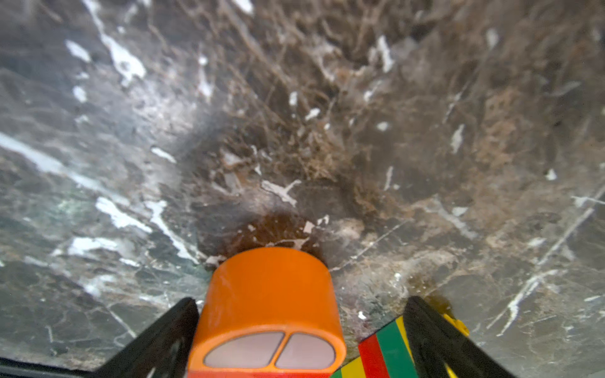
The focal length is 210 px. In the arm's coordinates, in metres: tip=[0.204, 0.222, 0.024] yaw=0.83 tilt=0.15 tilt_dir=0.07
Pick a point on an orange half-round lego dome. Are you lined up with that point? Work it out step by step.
Orange half-round lego dome: pixel (269, 320)
Going straight down, the gripper lands at: (302, 308)
Offset right in the picture ≈ -0.013 m
Offset up in the picture ≈ 0.018 m, ignoring height (the point only appears below the landing spot because of the viewpoint)
Picture right, in the arm's axes = (cos(yaw), sin(yaw)) = (cos(0.83), sin(0.83)) = (0.675, 0.738)
Picture up, in the arm's axes = (-sin(yaw), cos(yaw)) = (-0.738, 0.675)
Move = offset right × picture right + offset up × picture up = -0.013 × (0.675, 0.738) + 0.018 × (-0.738, 0.675) = (-0.022, 0.003) m
New position = tip + move = (0.204, 0.222) + (-0.022, 0.003) = (0.182, 0.225) m
Length of the move = √((-0.022)² + 0.003²) = 0.022 m
Lined up (within 0.02 m)? 0.022 ≥ 0.02, so no
